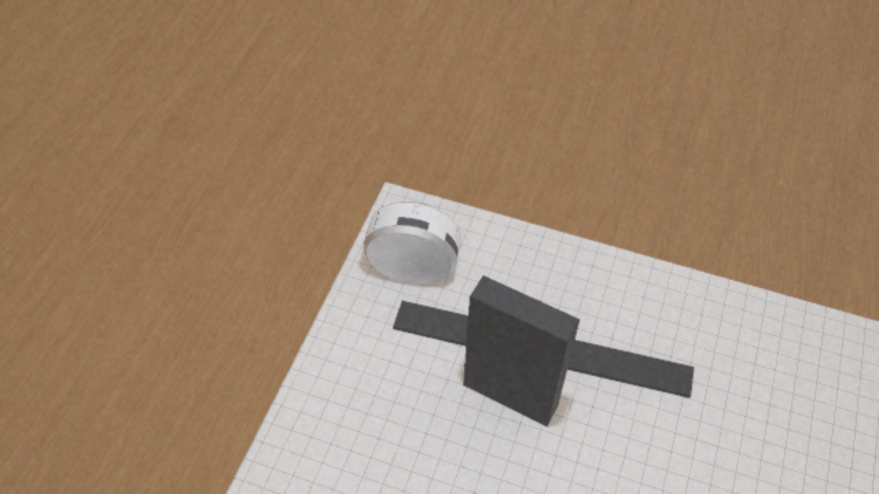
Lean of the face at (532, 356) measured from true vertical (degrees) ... 0
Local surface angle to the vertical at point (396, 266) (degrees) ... 0
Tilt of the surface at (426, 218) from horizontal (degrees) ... 18
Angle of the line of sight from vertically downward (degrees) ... 36
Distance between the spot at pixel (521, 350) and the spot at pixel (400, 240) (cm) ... 16.2
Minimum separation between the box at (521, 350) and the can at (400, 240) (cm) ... 8.0
